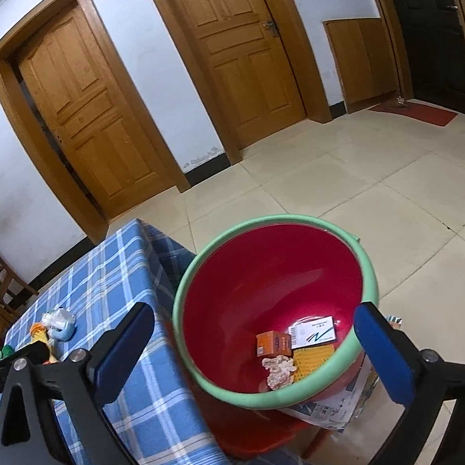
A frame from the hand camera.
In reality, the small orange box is 6.4cm wide.
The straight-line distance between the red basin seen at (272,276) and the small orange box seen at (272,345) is 12.5cm.
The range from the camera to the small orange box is 40.1cm.
